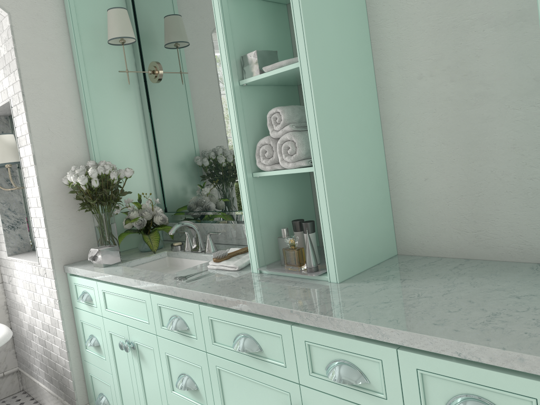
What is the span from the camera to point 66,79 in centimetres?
309

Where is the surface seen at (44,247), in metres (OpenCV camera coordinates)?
(-1.46, 0.41, 3.02)

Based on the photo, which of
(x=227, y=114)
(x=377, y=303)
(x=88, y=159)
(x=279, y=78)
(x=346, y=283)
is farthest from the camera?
(x=88, y=159)

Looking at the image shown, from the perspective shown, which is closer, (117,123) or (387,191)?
(387,191)

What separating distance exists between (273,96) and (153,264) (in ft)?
4.60

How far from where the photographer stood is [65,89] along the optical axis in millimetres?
3083

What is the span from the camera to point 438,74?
1847mm

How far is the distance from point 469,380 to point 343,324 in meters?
0.38

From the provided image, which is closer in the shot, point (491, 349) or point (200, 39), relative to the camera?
point (491, 349)

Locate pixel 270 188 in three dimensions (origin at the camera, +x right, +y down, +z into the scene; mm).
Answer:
(4, 27, 2191)

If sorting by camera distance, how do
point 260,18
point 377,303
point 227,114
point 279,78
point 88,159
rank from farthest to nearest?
point 88,159 → point 227,114 → point 260,18 → point 279,78 → point 377,303

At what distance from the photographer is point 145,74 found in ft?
10.9

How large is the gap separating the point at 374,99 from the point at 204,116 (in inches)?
49.0

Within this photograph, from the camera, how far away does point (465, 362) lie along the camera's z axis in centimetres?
118

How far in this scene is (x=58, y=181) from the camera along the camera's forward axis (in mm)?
3020

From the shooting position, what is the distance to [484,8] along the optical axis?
66.7 inches

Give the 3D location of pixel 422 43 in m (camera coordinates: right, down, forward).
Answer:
(0.61, -0.56, 1.88)

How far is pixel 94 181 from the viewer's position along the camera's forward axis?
9.29ft

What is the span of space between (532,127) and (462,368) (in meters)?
0.92

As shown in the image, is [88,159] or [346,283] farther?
[88,159]

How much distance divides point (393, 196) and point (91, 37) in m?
2.32

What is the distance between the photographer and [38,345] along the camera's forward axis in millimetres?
3405

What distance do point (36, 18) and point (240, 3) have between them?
163 centimetres
